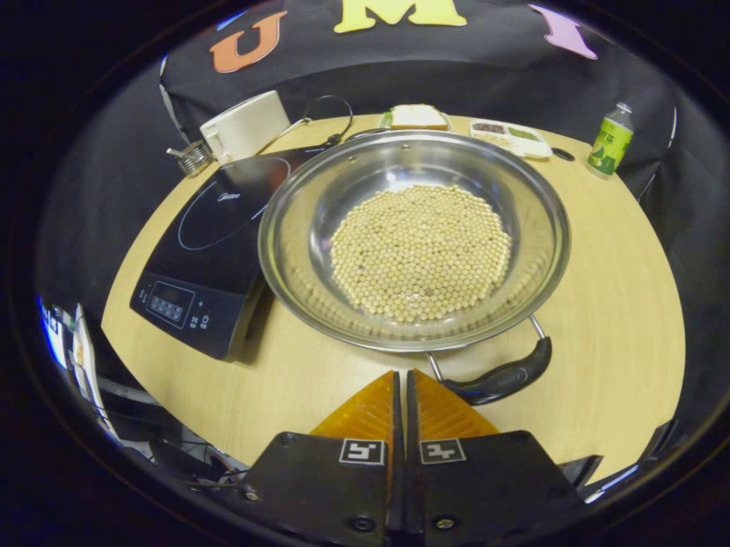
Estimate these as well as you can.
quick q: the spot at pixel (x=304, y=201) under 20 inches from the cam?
Yes

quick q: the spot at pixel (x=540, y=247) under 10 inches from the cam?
Yes

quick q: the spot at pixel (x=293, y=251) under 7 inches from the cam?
No

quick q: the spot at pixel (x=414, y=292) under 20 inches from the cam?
Yes

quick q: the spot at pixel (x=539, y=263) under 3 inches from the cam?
No

